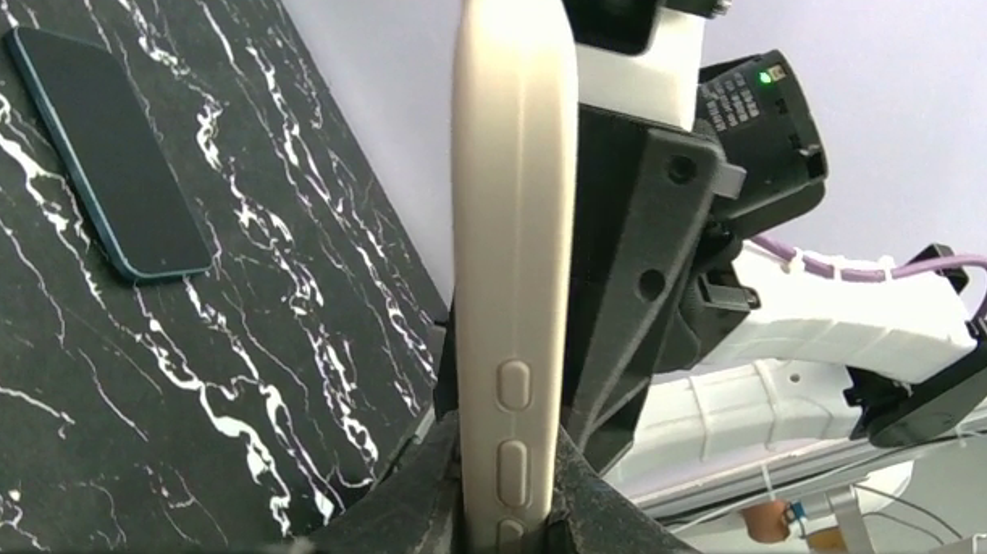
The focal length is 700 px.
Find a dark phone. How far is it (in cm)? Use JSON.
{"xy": [75, 78], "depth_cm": 38.1}
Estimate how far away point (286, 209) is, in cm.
54.5
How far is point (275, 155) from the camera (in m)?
0.56
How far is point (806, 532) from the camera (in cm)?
83.7
